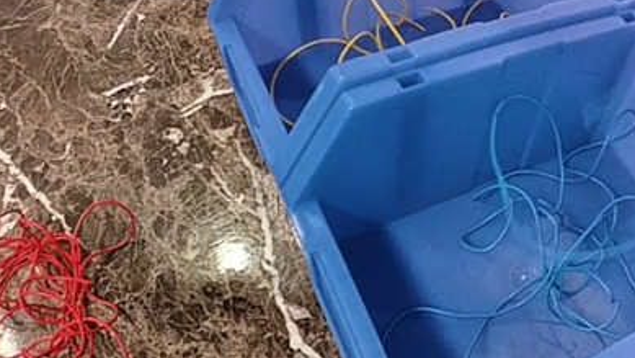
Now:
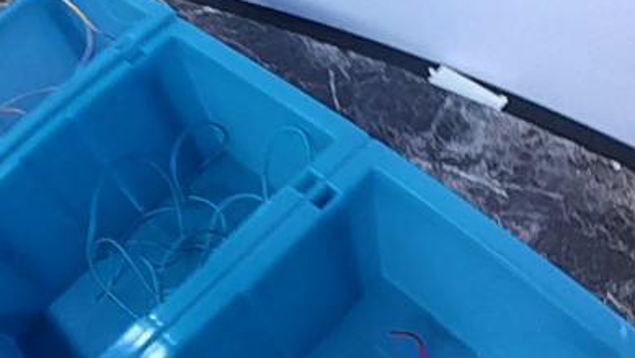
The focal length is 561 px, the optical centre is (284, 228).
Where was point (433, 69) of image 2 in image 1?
out of view
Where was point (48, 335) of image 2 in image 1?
[381, 255]
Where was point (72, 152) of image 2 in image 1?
[537, 77]
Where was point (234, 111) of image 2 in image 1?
out of view
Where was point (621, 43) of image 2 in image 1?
out of view
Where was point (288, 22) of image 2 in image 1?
out of view
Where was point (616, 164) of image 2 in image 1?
out of view
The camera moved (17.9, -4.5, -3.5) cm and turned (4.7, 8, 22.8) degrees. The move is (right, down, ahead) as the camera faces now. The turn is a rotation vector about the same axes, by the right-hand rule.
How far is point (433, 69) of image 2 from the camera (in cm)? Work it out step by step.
In image 1: out of view, so can't triangulate
Depth by eye ≈ 43.2 cm
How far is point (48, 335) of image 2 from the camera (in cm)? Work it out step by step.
In image 1: (381, 255)
Lens distortion: too large to triangulate
Depth by eye ≈ 35.2 cm
